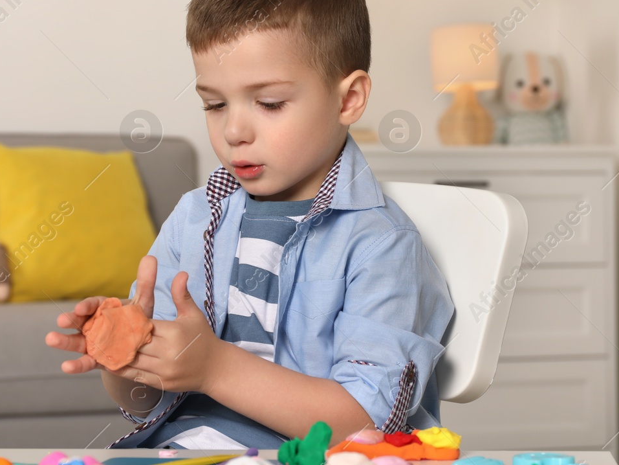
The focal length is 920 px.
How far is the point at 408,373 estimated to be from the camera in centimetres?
77

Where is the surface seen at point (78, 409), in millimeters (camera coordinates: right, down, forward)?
(-470, 360, 1839)

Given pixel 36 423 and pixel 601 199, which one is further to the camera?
pixel 601 199

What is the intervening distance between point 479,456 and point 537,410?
1.91m

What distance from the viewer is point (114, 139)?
254cm

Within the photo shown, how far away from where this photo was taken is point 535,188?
7.96ft

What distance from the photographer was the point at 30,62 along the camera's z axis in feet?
8.60

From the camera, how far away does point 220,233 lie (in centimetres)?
96

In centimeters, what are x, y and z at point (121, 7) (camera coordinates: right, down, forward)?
(-55, -66, 268)

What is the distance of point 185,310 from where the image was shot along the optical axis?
2.16 feet

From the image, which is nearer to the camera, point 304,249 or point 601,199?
point 304,249

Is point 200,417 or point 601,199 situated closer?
point 200,417

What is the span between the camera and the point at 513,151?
2403 mm

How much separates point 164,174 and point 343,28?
1647mm

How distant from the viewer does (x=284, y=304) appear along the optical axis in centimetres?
87

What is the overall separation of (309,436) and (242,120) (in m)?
0.36

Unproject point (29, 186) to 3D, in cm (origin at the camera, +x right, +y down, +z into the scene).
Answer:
(-68, -11, 219)

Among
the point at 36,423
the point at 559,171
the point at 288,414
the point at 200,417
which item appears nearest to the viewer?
the point at 288,414

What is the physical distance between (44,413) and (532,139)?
1588mm

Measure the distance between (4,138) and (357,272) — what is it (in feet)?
6.06

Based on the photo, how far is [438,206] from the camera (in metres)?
0.94

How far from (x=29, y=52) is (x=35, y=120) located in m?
0.19

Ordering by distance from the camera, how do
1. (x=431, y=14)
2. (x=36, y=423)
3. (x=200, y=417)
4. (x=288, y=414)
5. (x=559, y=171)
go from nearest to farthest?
(x=288, y=414) → (x=200, y=417) → (x=36, y=423) → (x=559, y=171) → (x=431, y=14)
